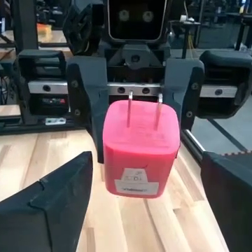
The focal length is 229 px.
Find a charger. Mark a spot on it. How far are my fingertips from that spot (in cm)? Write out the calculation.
Where the fingertips would meet: at (151, 162), depth ≈ 10.9 cm
Charger: at (139, 147), depth ≈ 9.5 cm
Ahead = object depth − fingertip depth = 9.5 − 10.9 = -1.4 cm
Right of the fingertips ≈ -0.6 cm
Down from the fingertips ≈ -0.9 cm
Straight-line distance = √(ahead² + right² + down²) = √((-1.4)² + (-0.6)² + (-0.9)²) = 1.8 cm
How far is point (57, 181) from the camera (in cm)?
7.4
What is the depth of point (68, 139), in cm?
55.9
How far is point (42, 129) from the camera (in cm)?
57.9
